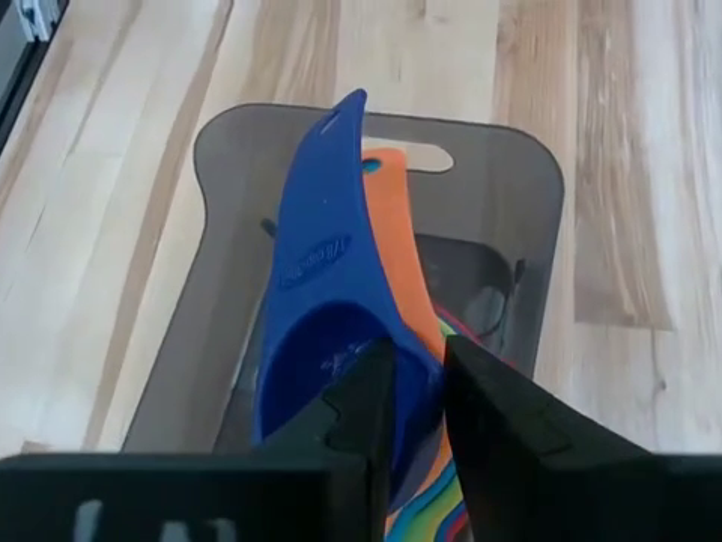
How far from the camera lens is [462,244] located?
23.9 centimetres

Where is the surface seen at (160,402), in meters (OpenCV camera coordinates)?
(-0.100, 0.066, 0.245)

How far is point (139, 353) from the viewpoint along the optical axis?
257 mm

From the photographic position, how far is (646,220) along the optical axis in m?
0.223

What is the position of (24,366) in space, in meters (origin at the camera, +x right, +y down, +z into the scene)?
(-0.185, 0.053, 0.270)

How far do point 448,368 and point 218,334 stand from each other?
7.16 inches

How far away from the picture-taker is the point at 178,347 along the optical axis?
9.97 inches

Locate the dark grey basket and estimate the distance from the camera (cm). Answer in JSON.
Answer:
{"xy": [519, 166], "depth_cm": 24.7}

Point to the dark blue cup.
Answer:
(324, 286)

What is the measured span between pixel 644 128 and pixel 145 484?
0.274 meters

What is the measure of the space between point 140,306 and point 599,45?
28.9 cm

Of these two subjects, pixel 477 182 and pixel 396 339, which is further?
pixel 477 182

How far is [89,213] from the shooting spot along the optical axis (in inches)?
11.77

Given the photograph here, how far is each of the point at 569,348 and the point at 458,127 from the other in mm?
130

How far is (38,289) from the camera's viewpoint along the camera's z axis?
28.7 cm

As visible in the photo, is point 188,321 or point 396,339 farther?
point 188,321

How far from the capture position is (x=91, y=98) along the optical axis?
13.22 inches

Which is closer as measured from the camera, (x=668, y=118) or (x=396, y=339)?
(x=396, y=339)

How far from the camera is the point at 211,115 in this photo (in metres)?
0.306

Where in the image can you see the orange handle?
(391, 211)
